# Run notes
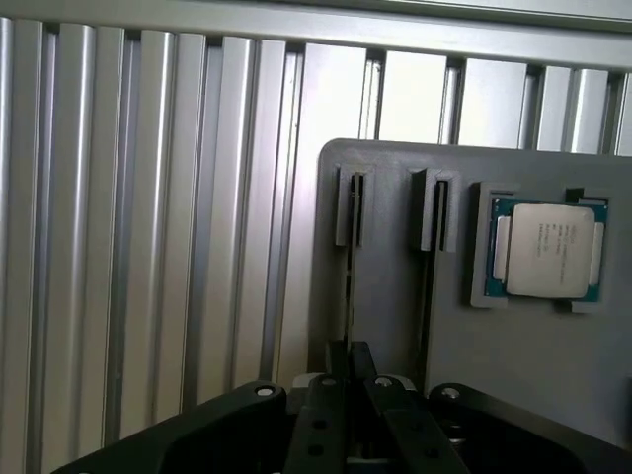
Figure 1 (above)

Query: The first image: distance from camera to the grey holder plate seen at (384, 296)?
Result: 18.9 cm
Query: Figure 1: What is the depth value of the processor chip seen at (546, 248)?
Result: 17.3 cm
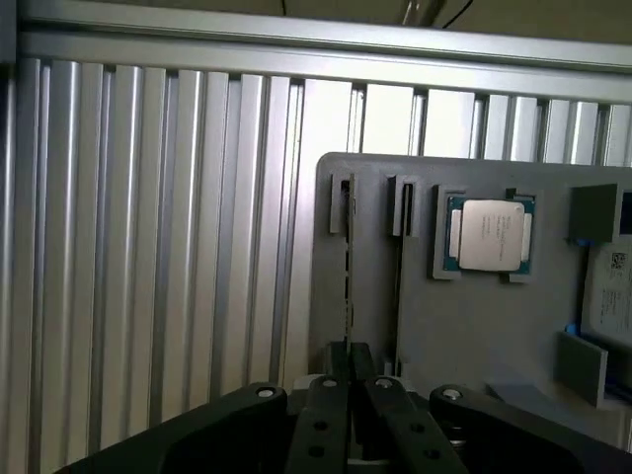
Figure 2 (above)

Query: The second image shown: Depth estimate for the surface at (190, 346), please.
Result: 25.4 cm
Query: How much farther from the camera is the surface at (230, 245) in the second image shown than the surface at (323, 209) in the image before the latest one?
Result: 6.4 cm
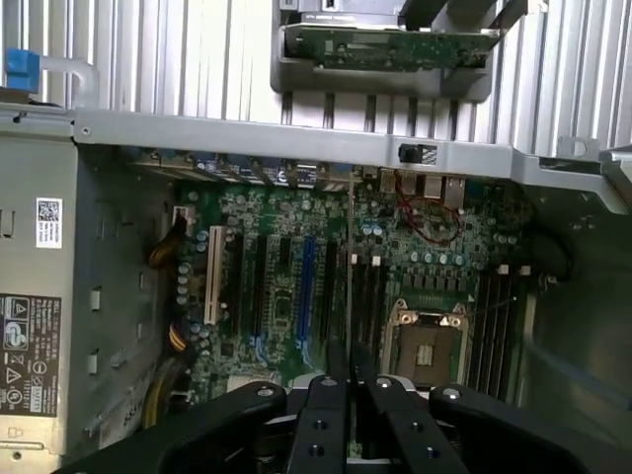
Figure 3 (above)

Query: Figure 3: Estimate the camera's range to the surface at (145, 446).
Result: 7.6 cm
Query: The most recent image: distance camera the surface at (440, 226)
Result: 34.8 cm
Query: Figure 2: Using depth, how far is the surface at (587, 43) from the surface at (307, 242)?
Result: 22.0 cm
